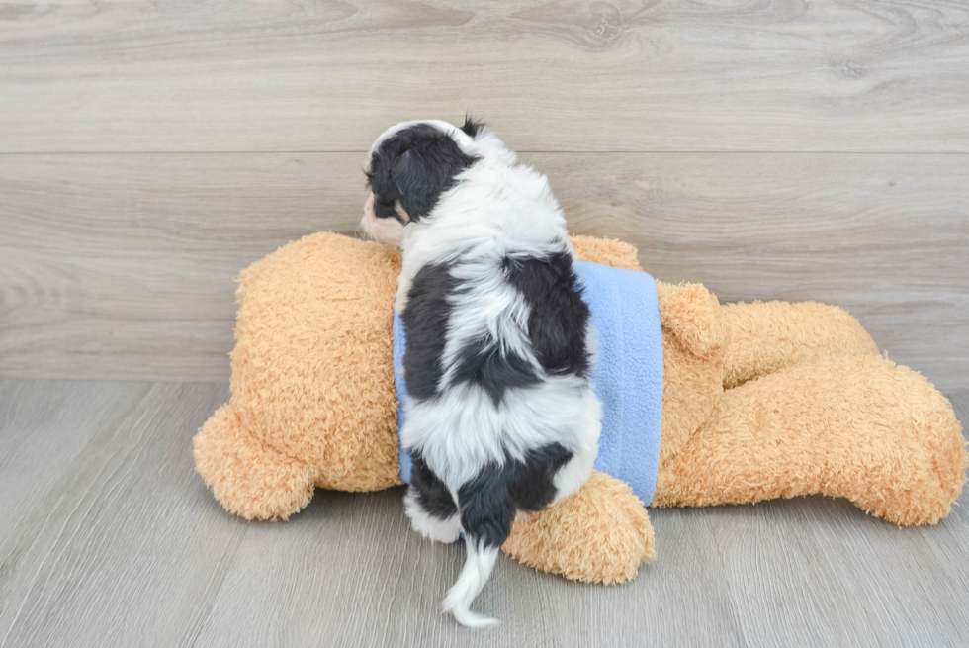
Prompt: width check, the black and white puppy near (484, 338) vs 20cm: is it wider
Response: nope

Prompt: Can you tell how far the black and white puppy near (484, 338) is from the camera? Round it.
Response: The camera is separated from the black and white puppy near (484, 338) by 58cm.

